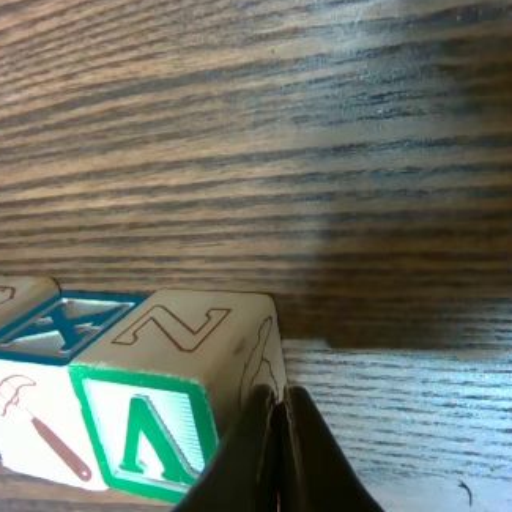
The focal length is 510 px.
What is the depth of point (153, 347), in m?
0.095
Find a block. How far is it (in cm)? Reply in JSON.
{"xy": [166, 375], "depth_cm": 8.6}
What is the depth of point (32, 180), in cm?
12.2
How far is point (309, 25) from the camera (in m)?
0.086
